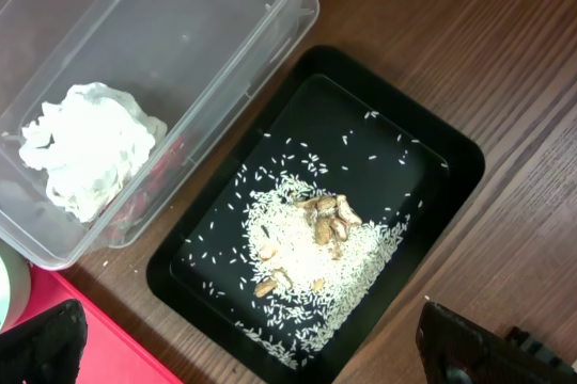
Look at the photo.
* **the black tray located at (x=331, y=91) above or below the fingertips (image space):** above
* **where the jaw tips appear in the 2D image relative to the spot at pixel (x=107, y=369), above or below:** above
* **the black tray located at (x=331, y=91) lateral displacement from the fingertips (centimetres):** 7.7 right
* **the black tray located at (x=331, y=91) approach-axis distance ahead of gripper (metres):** 0.276
